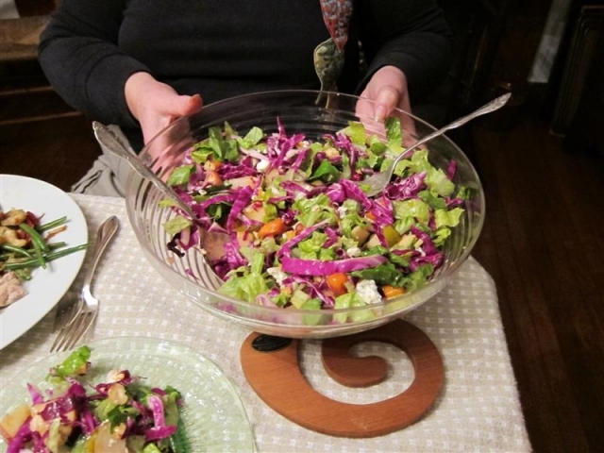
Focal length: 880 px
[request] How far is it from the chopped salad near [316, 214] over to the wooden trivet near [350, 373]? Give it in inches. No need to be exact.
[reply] 6
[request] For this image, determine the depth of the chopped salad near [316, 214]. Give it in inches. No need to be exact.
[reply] 33
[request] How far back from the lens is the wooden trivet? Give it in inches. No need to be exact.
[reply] 31
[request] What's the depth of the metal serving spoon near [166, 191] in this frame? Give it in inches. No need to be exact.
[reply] 33
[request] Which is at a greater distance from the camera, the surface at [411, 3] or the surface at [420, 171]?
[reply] surface at [411, 3]
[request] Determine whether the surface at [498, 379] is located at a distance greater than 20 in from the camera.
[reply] Yes.
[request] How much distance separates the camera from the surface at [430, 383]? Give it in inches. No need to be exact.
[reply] 31
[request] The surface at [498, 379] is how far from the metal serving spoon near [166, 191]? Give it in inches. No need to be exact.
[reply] 14
